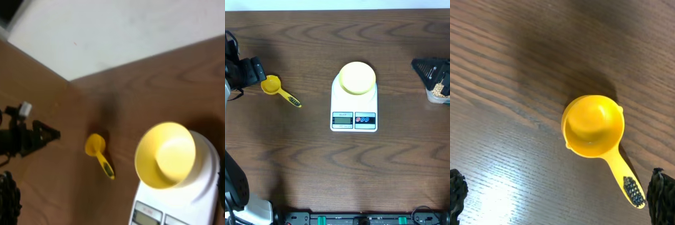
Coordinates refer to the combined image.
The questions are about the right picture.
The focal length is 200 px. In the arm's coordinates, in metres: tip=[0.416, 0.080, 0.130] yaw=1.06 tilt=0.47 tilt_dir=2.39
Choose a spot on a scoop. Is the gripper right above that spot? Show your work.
Scoop: at (594, 125)
Spot straight below the gripper: (543, 142)
Gap right in the image ≈ 0.058 m
Gap up in the image ≈ 0.020 m
Image right, in the arm's axes = (cos(yaw), sin(yaw)) = (cos(1.06), sin(1.06)) = (0.489, 0.872)
Image up, in the arm's axes = (-sin(yaw), cos(yaw)) = (-0.872, 0.489)
Move = gap right × image right + gap up × image up = 0.058 × (0.489, 0.872) + 0.020 × (-0.872, 0.489) = (0.011, 0.060) m
Goal = tip + move = (0.416, 0.080) + (0.011, 0.060) = (0.427, 0.140) m
Length of the move = √(0.011² + 0.060²) = 0.061 m
Lined up (within 0.02 m)? 0.061 ≥ 0.02, so no
